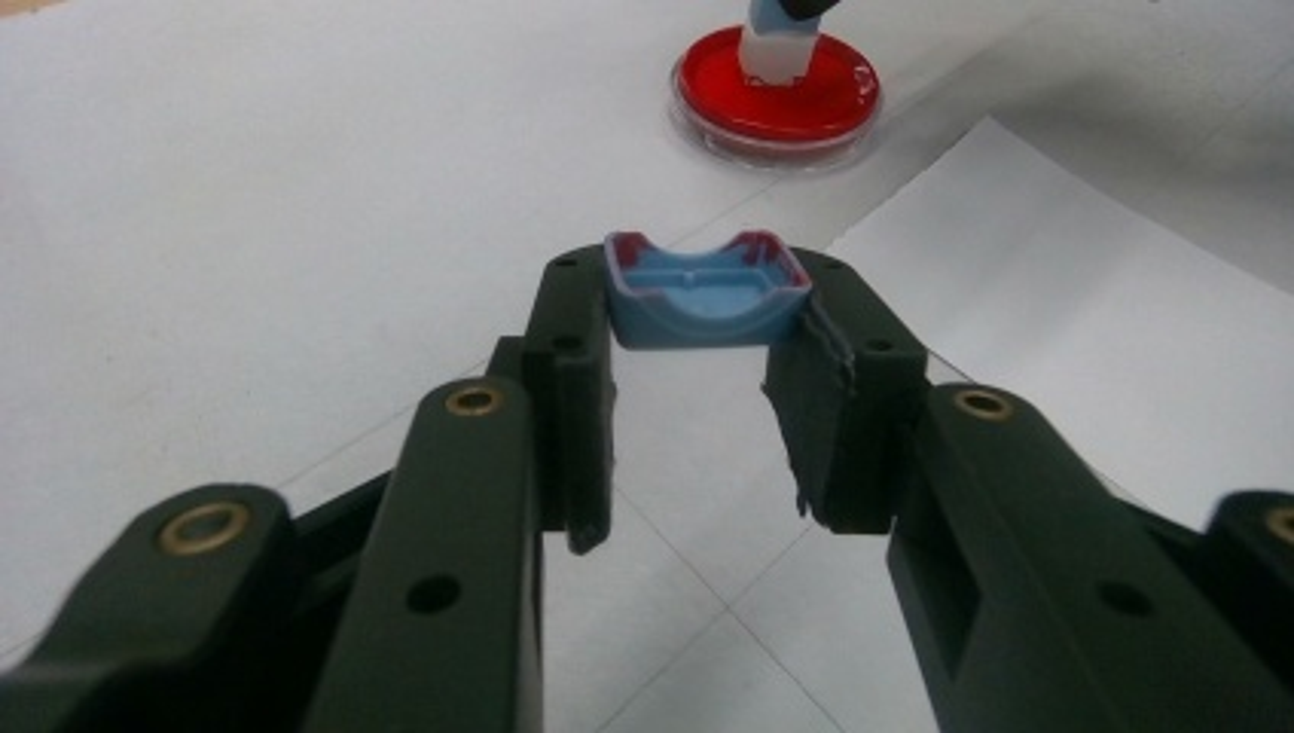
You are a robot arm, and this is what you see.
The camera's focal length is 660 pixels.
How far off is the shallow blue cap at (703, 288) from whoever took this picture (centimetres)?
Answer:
Approximately 10.4 cm.
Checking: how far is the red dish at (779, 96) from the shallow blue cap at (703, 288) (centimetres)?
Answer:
Looks like 17.3 cm.
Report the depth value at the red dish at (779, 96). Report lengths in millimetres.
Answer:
247 mm or so.
